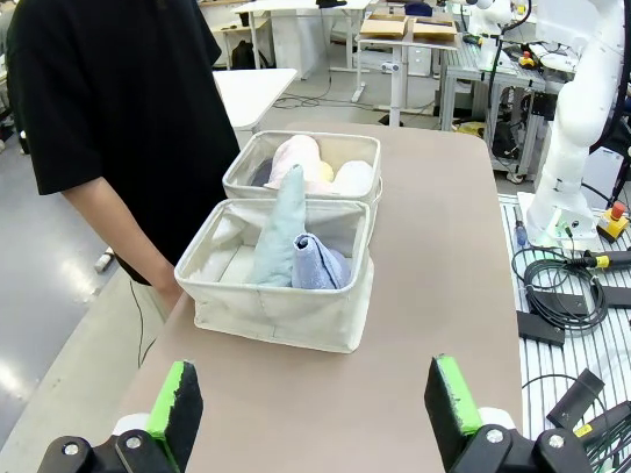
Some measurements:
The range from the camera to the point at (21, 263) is two hundred twenty-one centimetres.
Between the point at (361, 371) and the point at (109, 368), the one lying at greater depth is the point at (109, 368).
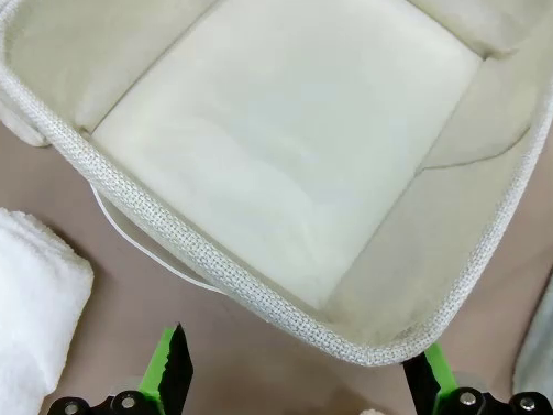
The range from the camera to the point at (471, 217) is fifteen centimetres.
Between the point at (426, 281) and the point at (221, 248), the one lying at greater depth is the point at (221, 248).
